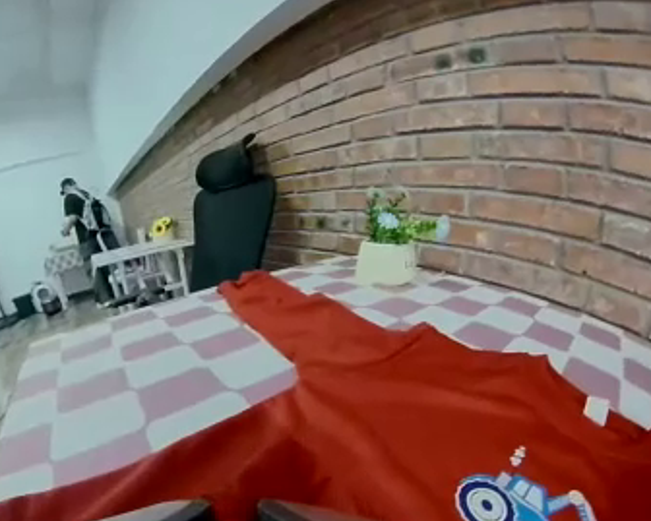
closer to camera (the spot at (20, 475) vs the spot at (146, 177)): the spot at (20, 475)
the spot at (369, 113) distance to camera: 29.4 in
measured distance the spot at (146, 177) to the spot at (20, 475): 101.3 in
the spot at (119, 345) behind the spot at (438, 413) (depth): 4.5 in
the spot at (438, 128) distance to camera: 25.1 in
